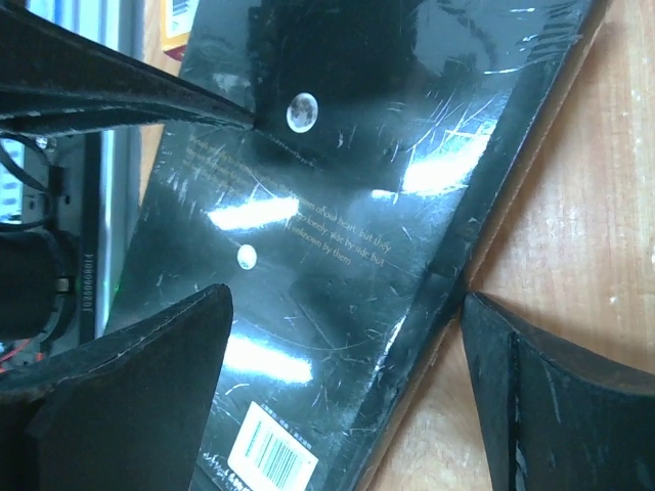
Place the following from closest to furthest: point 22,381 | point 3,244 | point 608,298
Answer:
1. point 22,381
2. point 608,298
3. point 3,244

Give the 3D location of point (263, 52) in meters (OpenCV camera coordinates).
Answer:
(-0.024, -0.073, 0.169)

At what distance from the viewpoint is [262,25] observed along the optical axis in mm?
169

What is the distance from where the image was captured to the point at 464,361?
15.0cm

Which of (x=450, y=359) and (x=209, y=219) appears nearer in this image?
(x=450, y=359)

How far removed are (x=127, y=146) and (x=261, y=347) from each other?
0.172 metres

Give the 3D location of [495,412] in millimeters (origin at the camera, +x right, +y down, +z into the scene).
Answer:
(41, 41, 104)

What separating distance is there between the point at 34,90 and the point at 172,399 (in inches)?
3.23

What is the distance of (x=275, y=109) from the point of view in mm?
167

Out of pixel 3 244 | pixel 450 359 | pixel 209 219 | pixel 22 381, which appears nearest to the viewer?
pixel 22 381

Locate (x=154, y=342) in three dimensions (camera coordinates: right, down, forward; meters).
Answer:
(-0.037, 0.021, 0.098)

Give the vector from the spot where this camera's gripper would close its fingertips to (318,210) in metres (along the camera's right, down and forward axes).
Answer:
(-0.009, -0.030, 0.007)

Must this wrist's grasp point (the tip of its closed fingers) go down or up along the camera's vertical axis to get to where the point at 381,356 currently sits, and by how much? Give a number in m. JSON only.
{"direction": "down", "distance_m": 0.019}

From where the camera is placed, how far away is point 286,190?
16.4 cm

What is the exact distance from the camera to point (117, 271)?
0.268 metres

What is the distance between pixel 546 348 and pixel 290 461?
4.50 inches

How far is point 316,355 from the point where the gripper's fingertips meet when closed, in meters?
0.025

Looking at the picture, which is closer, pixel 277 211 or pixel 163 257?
pixel 277 211

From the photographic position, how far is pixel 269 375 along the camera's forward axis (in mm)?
170

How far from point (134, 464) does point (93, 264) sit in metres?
0.202

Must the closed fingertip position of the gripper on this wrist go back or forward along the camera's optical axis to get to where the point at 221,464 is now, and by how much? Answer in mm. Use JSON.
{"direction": "forward", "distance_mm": 35}

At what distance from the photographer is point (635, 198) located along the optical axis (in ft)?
0.407

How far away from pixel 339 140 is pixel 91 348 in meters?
0.096

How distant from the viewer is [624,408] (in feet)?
0.168

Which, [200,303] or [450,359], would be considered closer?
[200,303]

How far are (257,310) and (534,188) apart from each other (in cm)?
11.0

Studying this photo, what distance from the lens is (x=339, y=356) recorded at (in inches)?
5.99
